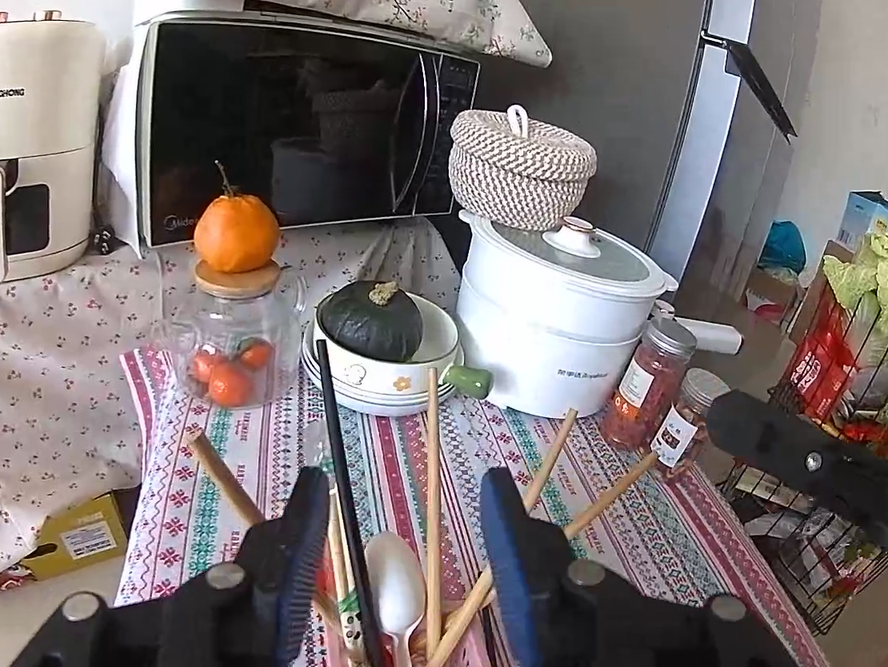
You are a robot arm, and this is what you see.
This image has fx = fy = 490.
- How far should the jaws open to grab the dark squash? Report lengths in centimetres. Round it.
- 10 cm
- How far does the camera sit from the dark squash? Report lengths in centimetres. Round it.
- 46 cm
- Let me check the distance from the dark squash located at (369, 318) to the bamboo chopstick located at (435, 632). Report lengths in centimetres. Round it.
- 30 cm
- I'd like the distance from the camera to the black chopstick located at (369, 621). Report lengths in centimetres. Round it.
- 20 cm
